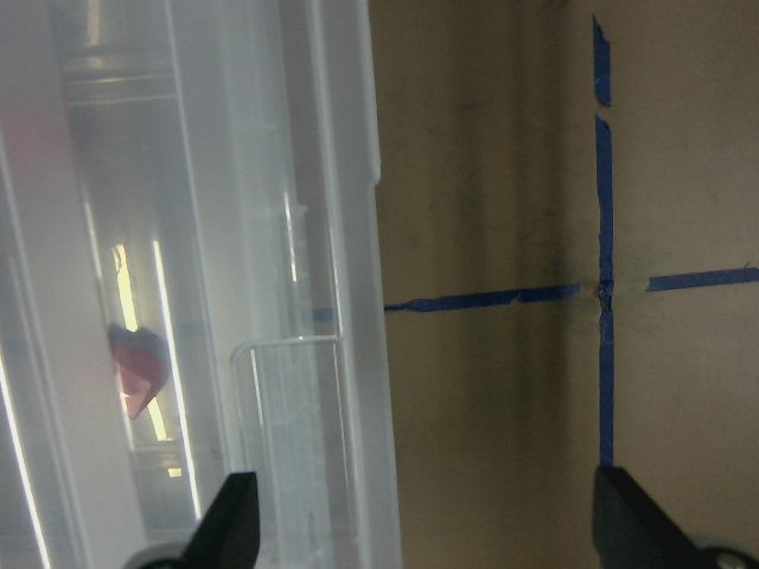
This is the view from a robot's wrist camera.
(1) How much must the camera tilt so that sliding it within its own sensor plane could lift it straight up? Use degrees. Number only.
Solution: 77
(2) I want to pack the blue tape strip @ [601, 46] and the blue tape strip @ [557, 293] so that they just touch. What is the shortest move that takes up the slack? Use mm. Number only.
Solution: 118
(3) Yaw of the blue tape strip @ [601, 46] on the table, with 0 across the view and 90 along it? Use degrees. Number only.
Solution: 85
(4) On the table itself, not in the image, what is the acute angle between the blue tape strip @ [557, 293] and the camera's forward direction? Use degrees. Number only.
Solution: 81
